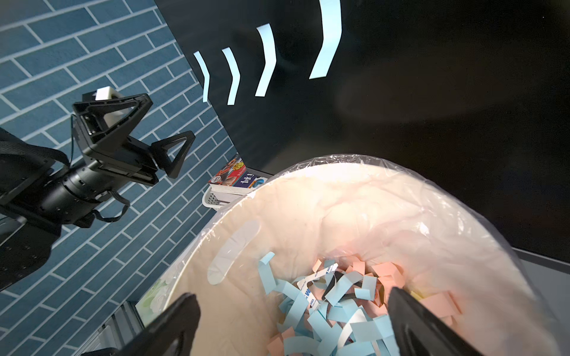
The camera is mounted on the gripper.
The range from the camera to the spot at (x=158, y=203) is 68.2cm.
The 3D distance between the spot at (x=158, y=203) and the spot at (x=191, y=177) comes to 13.6cm.
Measured from the camera, the farther of the spot at (x=288, y=203) and the spot at (x=151, y=12) is the spot at (x=151, y=12).
The spot at (x=330, y=195) has a depth from the camera of 26.3cm.
